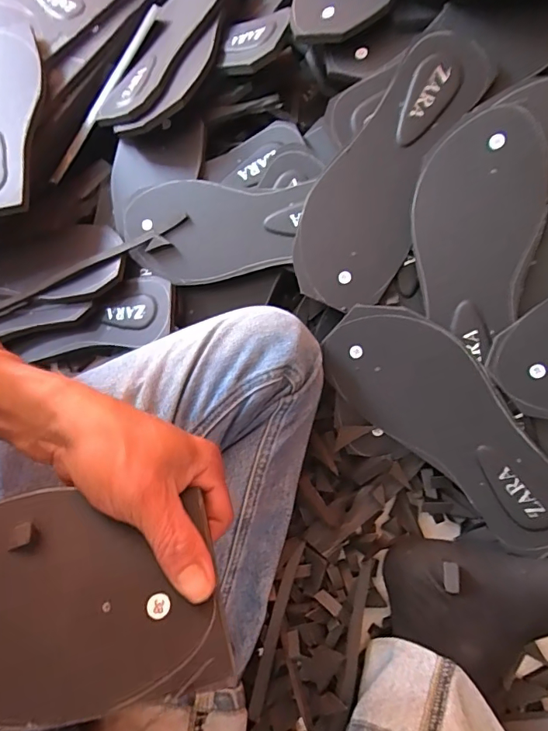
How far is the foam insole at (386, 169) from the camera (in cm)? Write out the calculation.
Opposite edges: (452, 31), (318, 302)
Actual span ~ 26.9 cm
Span in the image = sqrt((452 - 318)**2 + (302 - 31)**2) = 302 px
Focal length ~ 450 px
Depth = focal length * actual span / span in the image = 450 * 26.9 / 302 = 40.1 cm
